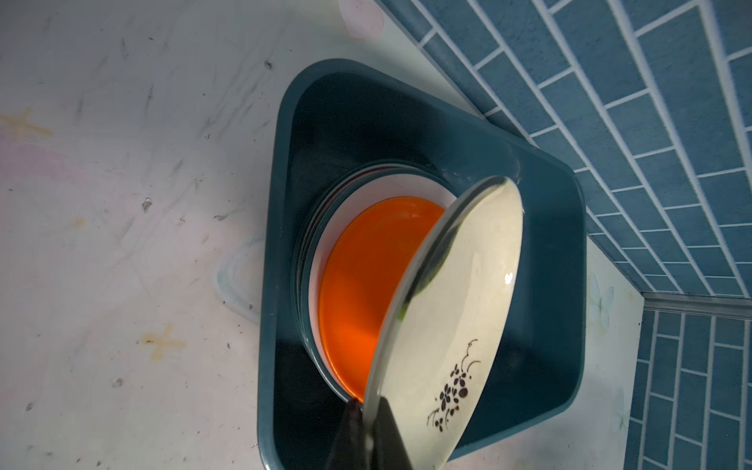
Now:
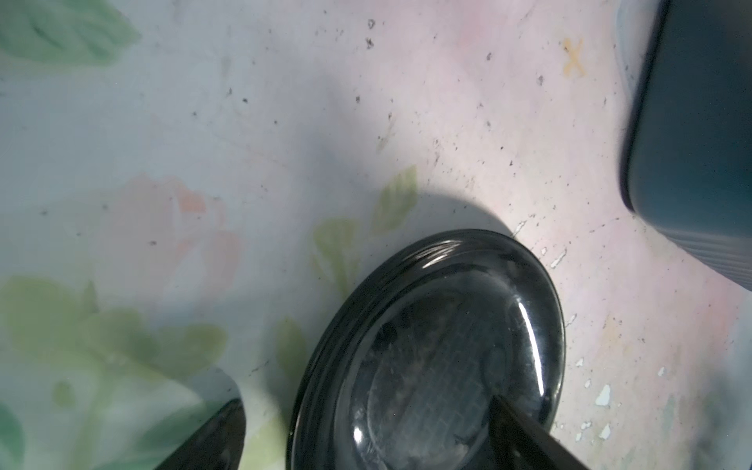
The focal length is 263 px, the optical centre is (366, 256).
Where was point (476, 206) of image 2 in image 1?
out of view
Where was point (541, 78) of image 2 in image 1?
[119, 380]
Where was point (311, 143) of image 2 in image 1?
out of view
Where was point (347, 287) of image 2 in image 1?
out of view
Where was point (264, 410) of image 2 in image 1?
out of view
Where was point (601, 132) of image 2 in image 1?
[233, 370]
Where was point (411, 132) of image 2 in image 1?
out of view
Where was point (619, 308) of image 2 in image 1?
out of view
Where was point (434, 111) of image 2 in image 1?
out of view
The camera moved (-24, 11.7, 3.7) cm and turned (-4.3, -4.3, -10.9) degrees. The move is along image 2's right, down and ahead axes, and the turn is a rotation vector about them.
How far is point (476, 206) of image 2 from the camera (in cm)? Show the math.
Same point in image 1: out of view, so can't triangulate
Estimated depth ≈ 13.1 cm
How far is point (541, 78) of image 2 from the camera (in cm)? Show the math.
Same point in image 1: (119, 380)
Lens distortion: small, but non-square pixels can throw off triangulation
Estimated depth ≈ 13.8 cm
